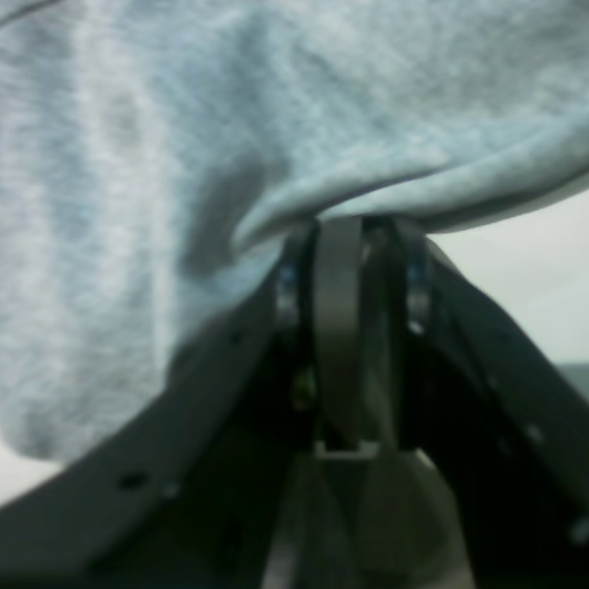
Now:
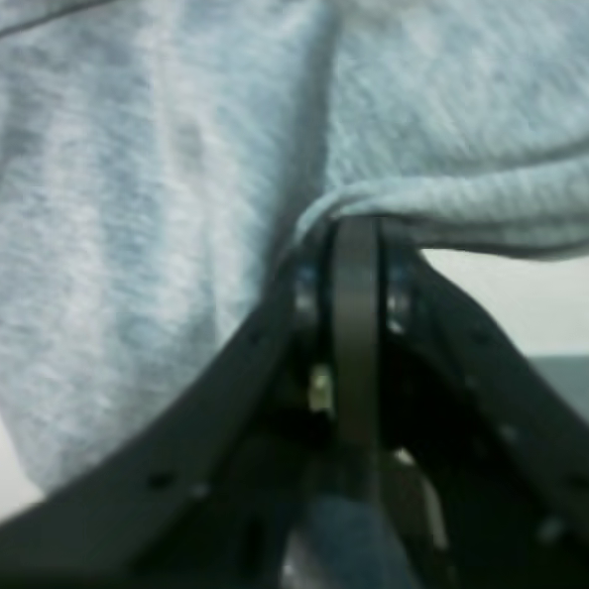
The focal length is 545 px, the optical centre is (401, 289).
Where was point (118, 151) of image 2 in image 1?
[59, 126]
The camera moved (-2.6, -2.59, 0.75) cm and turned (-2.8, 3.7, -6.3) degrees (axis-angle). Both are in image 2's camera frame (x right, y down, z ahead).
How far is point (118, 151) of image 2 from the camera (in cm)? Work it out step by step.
In image 1: (59, 126)
Lens distortion: small
Corrected for the turn = (59, 126) rotated by (2.8, -3.7, 6.3) degrees = (24, 48)
Disparity in y = 48 - 151 = -103 px
Pixels from centre = 48 - 289 = -241 px
Depth = (focal length × move down - pixels from centre × move ahead) / disparity = (545 × (-2.59) - (-241) × 0.75) / (-103) = (-1411.55 - (-180.75)) / (-103) = -1230.8 / (-103) = 11.9 cm
